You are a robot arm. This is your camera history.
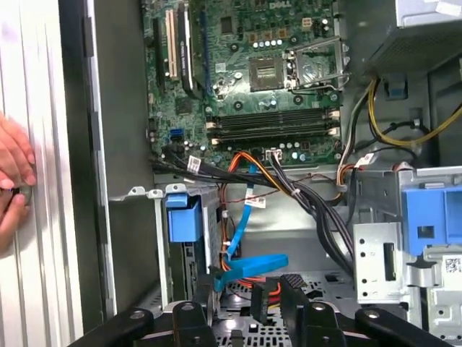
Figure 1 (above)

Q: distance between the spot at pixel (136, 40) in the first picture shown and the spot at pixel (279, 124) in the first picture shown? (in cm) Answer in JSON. {"estimate_cm": 20.6}
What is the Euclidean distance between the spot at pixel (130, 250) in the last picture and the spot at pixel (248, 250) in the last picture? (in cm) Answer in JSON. {"estimate_cm": 15.5}
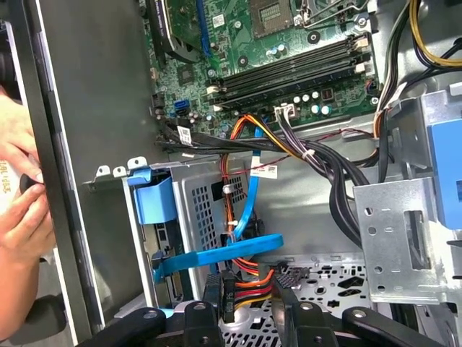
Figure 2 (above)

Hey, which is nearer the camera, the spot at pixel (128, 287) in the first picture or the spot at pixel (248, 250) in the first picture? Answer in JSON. {"estimate": "spot at pixel (128, 287) in the first picture"}
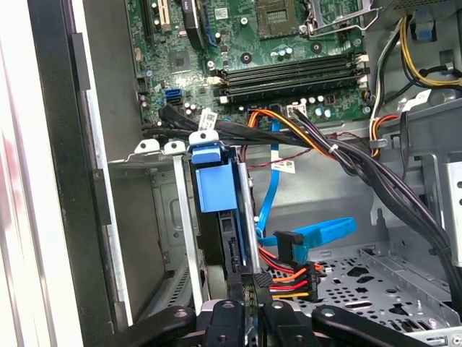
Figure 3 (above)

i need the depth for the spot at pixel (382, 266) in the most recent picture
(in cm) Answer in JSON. {"estimate_cm": 26.5}
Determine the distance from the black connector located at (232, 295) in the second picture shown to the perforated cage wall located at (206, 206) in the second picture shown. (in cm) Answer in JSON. {"estimate_cm": 9.3}
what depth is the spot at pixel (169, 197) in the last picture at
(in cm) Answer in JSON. {"estimate_cm": 32.3}
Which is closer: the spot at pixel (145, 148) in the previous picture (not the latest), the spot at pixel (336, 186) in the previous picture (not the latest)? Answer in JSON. {"estimate": "spot at pixel (336, 186) in the previous picture (not the latest)"}
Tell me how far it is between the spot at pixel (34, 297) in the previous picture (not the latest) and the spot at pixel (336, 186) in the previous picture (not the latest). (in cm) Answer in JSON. {"estimate_cm": 62.0}
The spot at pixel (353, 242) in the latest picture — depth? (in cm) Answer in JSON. {"estimate_cm": 32.5}
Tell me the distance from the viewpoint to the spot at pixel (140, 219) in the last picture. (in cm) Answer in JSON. {"estimate_cm": 26.5}
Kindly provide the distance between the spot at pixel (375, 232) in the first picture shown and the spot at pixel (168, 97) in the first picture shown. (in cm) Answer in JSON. {"estimate_cm": 29.0}
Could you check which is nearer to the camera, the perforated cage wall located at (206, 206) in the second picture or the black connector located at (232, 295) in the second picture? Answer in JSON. {"estimate": "black connector"}
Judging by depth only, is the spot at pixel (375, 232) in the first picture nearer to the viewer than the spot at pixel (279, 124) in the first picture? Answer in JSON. {"estimate": true}
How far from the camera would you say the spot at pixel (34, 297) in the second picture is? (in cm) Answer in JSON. {"estimate_cm": 55.4}
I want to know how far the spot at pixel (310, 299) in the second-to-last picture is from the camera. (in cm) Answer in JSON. {"estimate_cm": 24.2}
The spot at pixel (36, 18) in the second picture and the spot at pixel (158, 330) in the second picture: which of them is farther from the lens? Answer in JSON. {"estimate": "spot at pixel (36, 18) in the second picture"}
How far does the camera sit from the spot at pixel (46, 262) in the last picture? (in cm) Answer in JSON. {"estimate_cm": 33.6}
